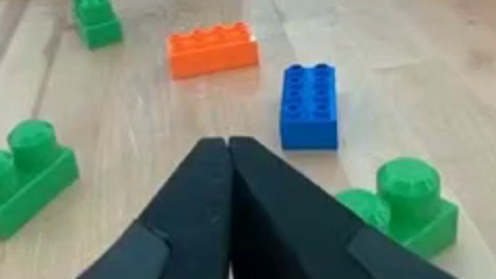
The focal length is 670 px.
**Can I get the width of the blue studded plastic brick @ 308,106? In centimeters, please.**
The blue studded plastic brick @ 308,106: about 3.0 cm.

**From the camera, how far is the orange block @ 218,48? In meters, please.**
That's 0.475 m.

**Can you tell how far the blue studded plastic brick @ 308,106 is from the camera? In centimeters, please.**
38.5 cm or so.

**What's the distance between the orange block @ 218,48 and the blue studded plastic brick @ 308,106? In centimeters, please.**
About 10.6 cm.

